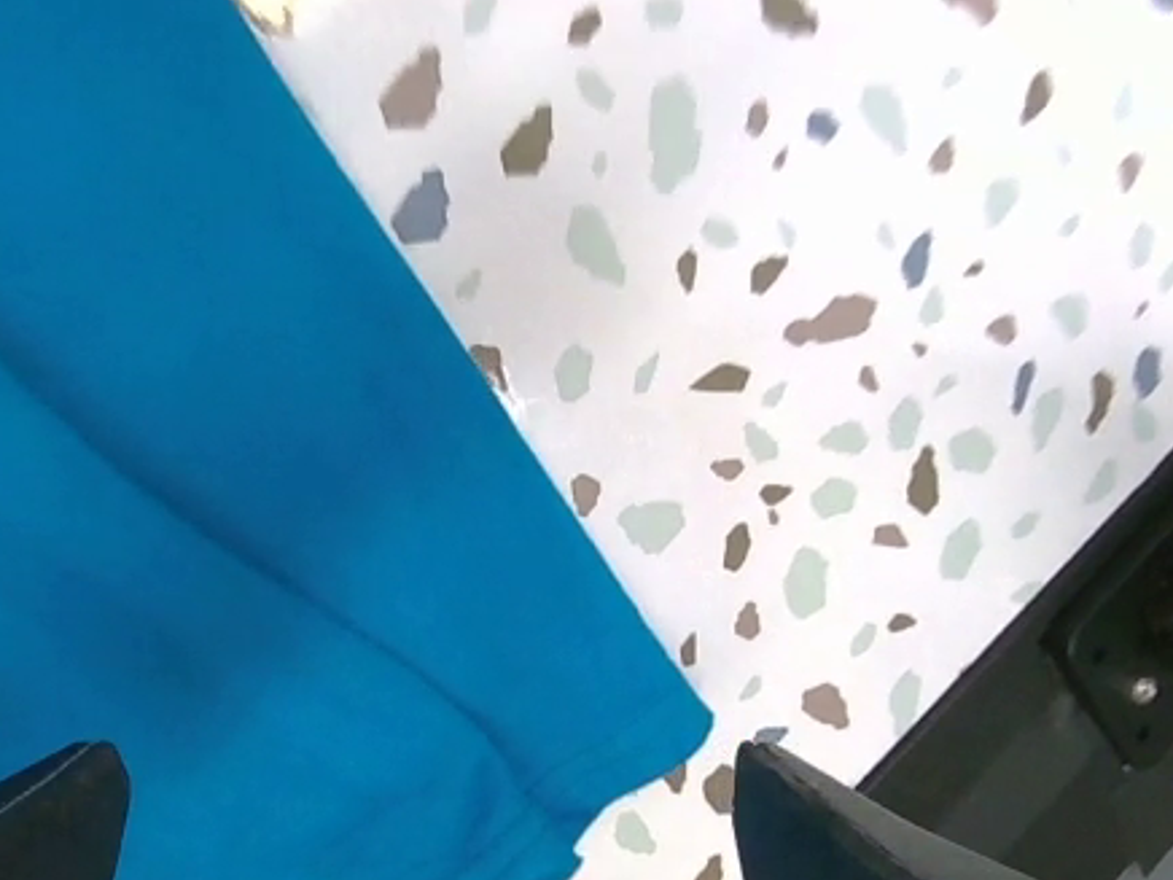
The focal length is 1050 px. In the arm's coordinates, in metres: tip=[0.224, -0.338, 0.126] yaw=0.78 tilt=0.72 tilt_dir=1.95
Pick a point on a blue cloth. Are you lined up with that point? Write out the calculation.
Blue cloth: pixel (44, 418)
Where the gripper would land, going straight down: (290, 605)
Error right in the picture: about -0.052 m
Error up in the picture: about 0.044 m
Picture right, in the arm's axes = (cos(yaw), sin(yaw)) = (cos(0.78), sin(0.78)) = (0.711, 0.703)
Picture up, in the arm's axes = (-sin(yaw), cos(yaw)) = (-0.703, 0.711)
Move = error right * picture right + error up * picture up = -0.052 * (0.711, 0.703) + 0.044 * (-0.703, 0.711) = (-0.068, -0.005) m
New position = tip + move = (0.224, -0.338) + (-0.068, -0.005) = (0.156, -0.343) m
Length of the move = sqrt((-0.068)^2 + (-0.005)^2) = 0.068 m
Lined up (within 0.02 m)? 0.068 >= 0.02, so no
